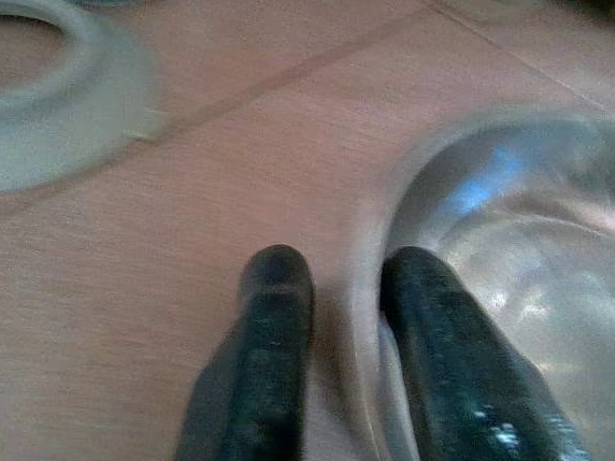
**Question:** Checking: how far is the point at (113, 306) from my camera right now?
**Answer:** 106 mm

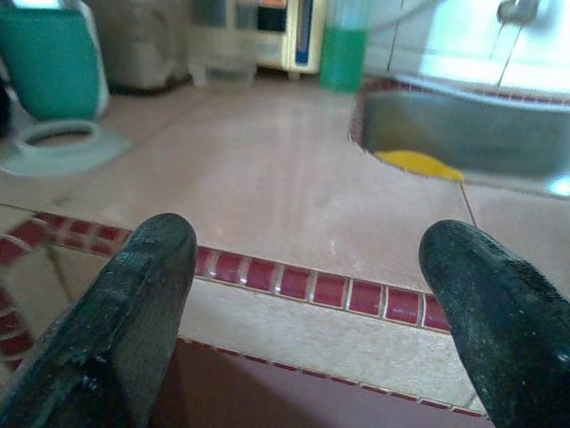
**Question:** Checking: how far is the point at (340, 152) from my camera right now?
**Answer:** 338 mm

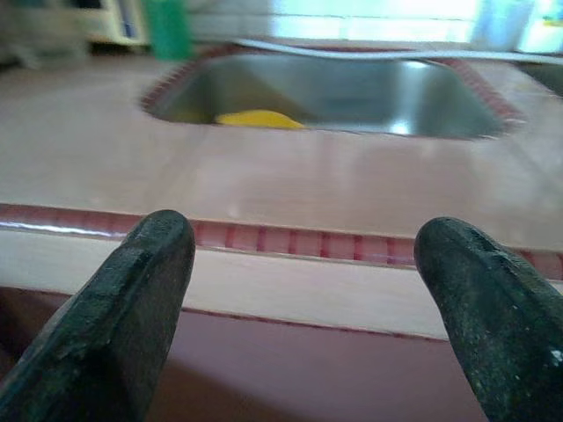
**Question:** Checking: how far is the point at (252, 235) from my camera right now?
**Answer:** 219 mm

